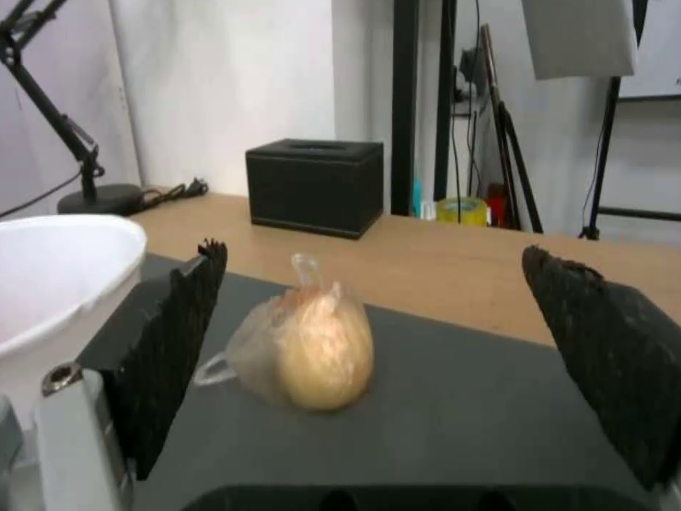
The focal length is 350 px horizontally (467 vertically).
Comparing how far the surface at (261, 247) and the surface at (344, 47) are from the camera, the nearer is the surface at (261, 247).
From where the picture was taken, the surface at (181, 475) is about 22.6 cm away.
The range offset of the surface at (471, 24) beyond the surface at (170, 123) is 150.2 cm.
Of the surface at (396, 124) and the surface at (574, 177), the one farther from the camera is the surface at (574, 177).
